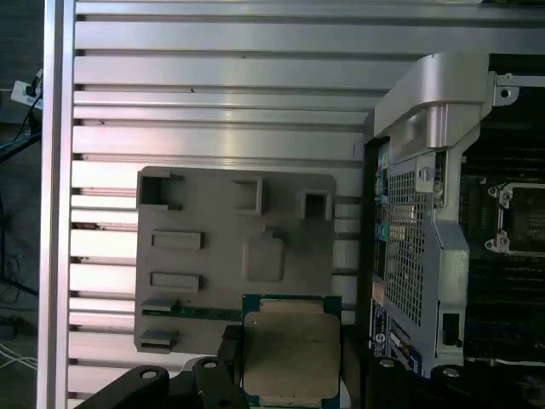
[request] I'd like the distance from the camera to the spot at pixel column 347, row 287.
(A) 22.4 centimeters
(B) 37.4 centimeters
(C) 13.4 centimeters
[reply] B
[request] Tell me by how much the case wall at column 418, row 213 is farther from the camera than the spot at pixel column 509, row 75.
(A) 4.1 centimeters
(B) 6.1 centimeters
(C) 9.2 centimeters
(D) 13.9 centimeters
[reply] A
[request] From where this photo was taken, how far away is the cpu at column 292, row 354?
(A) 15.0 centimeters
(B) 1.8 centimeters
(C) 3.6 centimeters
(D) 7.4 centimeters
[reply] A
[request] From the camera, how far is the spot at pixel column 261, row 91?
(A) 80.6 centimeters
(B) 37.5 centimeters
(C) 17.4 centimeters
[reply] B
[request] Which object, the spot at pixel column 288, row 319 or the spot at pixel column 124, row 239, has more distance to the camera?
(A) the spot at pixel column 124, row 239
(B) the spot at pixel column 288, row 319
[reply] A
